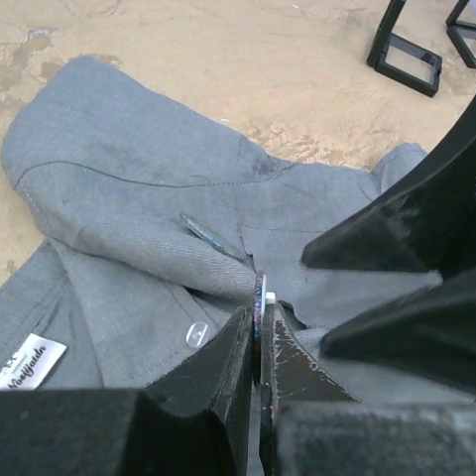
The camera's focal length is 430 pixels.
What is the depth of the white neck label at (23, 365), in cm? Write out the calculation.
True size ≈ 2.0 cm
Edge pixels: (11, 356), (43, 380)
Size in the image = √((43 − 11)² + (380 − 356)²) = 40 px
Depth = focal length × true size / size in the image = 430 × 2.0 / 40 = 21.5 cm
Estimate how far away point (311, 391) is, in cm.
7.8
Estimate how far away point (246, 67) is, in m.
0.382
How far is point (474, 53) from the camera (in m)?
0.514
